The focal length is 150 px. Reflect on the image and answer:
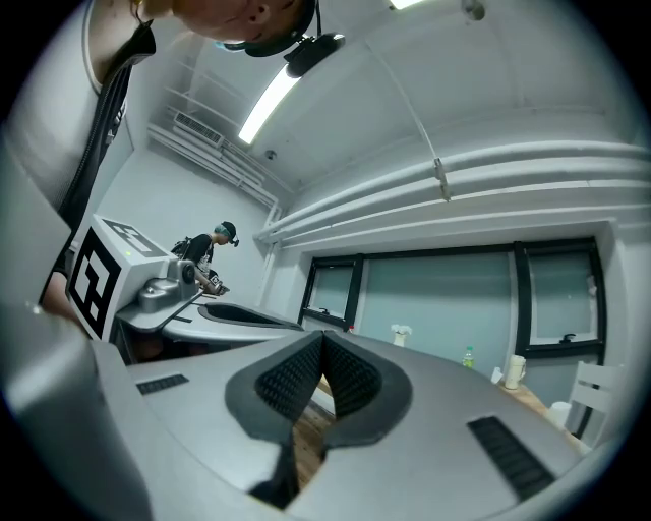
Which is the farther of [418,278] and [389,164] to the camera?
[389,164]

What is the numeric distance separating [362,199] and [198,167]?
2.835 metres

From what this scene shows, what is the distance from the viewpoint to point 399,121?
59.12 inches

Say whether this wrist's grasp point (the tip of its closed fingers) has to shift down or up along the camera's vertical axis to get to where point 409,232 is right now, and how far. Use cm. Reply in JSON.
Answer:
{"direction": "up", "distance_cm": 27.5}

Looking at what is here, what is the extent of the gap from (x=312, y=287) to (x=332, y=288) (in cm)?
40.2

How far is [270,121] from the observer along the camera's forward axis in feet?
5.898

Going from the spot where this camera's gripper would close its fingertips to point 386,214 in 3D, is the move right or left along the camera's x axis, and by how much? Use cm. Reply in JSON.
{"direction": "right", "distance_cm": 62.1}

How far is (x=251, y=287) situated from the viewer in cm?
261.9

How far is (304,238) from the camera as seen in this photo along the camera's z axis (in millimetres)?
2487

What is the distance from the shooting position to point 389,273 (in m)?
1.747

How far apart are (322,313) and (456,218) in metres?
1.977

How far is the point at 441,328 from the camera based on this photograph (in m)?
1.160

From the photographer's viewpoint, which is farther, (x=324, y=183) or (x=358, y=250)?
(x=324, y=183)

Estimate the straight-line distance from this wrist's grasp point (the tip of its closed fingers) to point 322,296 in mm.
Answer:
2268

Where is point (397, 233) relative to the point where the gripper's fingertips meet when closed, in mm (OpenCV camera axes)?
(737, -274, 1362)

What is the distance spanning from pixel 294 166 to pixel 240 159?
101.7cm

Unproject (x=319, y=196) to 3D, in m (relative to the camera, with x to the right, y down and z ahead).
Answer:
(-0.106, -1.004, 2.525)

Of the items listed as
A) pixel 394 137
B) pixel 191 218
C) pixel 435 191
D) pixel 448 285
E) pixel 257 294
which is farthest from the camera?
pixel 257 294

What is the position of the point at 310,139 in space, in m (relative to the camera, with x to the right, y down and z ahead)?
(-0.240, -1.805, 2.044)

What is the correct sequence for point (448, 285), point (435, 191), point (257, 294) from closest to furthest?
point (435, 191) < point (448, 285) < point (257, 294)

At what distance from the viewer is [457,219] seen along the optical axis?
3.560ft

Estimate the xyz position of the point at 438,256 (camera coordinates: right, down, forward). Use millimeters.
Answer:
(1210, 20, 1413)

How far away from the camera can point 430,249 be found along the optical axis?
1456 mm

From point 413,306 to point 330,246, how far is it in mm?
1265

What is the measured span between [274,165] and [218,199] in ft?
4.033

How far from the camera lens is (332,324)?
196.7 cm
